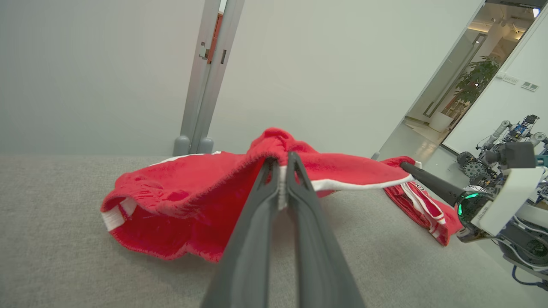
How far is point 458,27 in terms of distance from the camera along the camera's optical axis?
0.79 m

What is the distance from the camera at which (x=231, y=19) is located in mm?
484

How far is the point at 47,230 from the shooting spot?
0.18 meters

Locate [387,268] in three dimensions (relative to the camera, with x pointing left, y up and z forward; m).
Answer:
(-0.162, -0.177, 0.292)

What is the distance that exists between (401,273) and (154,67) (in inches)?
24.20

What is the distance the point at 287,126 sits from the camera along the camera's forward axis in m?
0.73

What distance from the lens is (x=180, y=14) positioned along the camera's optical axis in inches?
17.28

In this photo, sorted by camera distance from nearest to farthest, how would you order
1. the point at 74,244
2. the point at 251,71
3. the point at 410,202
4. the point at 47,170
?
the point at 74,244, the point at 47,170, the point at 410,202, the point at 251,71

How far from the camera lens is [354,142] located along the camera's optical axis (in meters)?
0.94

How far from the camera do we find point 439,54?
840 millimetres

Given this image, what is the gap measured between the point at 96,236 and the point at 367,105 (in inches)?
34.50

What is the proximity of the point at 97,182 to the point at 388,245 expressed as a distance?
0.43m

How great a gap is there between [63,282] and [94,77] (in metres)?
0.45

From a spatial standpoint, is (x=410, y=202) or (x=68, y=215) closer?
(x=68, y=215)

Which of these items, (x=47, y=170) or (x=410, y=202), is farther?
(x=410, y=202)

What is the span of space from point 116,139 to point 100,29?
260 millimetres

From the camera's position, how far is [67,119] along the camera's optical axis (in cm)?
45.8

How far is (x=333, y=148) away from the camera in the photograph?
0.90 metres

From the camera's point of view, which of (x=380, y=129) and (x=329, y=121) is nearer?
(x=329, y=121)

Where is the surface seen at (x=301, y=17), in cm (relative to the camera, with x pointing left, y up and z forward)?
(-7.0, 33.4, 54.0)

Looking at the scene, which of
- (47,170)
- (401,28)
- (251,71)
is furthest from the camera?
(401,28)

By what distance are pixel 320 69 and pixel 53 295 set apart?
0.69 m

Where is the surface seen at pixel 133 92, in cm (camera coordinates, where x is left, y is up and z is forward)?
(33.3, 12.6, 48.4)
